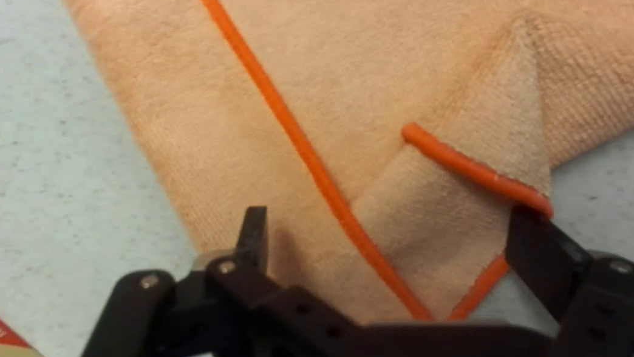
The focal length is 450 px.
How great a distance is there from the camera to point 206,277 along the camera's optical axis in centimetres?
11.1

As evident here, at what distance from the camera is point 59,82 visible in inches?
7.97

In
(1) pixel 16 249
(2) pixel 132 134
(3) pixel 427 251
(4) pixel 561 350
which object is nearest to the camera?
(4) pixel 561 350

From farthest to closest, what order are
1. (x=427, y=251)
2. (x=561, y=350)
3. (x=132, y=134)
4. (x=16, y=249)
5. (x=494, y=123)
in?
1. (x=16, y=249)
2. (x=132, y=134)
3. (x=427, y=251)
4. (x=494, y=123)
5. (x=561, y=350)

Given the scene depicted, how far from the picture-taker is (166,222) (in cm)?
20.6

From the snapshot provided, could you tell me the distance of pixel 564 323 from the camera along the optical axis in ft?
0.298

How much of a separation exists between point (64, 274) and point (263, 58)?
152 millimetres

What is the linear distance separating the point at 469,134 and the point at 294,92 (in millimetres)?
69

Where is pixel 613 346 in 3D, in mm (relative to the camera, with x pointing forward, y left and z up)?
(84, -53, -30)

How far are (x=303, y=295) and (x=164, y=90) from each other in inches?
4.98

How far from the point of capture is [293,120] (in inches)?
7.13

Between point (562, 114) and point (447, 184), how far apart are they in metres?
0.045

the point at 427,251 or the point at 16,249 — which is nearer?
the point at 427,251

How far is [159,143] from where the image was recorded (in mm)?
190

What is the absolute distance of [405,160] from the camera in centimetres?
16.7

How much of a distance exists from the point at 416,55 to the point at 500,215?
66 millimetres

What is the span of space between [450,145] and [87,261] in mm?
181

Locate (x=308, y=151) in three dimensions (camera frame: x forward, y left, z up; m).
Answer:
(0.181, 0.003, 0.011)

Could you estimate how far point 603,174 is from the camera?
165mm

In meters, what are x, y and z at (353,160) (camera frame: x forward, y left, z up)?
(0.179, -0.014, 0.007)

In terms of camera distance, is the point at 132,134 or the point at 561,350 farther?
the point at 132,134

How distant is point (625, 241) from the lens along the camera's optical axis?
16.9 centimetres

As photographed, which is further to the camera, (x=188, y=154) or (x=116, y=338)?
(x=188, y=154)
